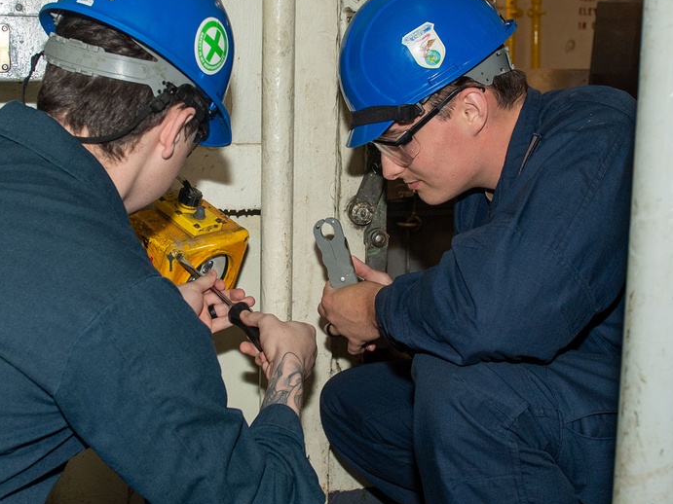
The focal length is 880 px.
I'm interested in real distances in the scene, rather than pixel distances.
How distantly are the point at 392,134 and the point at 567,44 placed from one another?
10.3 feet

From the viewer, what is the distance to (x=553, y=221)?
5.23 feet

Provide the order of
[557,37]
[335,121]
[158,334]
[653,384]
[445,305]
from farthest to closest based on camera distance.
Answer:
[557,37] > [335,121] > [445,305] > [158,334] > [653,384]

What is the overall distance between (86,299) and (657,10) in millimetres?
728

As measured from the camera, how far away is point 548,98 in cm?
189

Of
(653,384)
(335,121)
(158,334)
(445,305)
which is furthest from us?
(335,121)

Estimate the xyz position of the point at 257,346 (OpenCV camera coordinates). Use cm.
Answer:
(-17, 21, 193)

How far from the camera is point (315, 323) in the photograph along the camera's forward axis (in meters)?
2.20

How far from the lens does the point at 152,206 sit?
1.96 meters

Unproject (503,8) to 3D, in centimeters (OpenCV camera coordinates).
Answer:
(83, -122, 448)

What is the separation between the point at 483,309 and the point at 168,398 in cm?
68

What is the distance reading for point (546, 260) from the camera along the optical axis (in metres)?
1.58

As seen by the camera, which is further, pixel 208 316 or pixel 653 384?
pixel 208 316

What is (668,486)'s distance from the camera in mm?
848

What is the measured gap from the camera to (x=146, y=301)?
1.15m

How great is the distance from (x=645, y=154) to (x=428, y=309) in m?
0.91

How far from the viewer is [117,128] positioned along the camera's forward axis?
54.6 inches

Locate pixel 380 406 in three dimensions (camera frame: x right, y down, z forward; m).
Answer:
(0.11, 0.37, 2.11)

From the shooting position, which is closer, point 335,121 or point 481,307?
point 481,307

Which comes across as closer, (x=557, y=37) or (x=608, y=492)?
(x=608, y=492)

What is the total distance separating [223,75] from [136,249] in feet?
1.61

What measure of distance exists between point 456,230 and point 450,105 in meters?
0.40

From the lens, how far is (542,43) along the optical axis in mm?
4631
